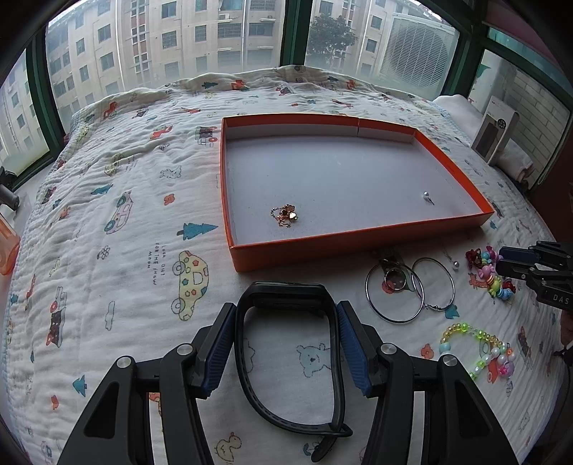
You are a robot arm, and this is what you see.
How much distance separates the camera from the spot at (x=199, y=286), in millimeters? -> 136 mm.
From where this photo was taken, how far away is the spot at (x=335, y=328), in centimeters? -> 11.6 cm.
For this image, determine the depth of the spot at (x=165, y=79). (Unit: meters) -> 0.315 m.
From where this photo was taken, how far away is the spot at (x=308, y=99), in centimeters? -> 34.1 cm.
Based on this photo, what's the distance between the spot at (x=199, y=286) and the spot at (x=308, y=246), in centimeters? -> 7.6 cm.
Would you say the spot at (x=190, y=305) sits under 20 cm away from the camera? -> Yes.
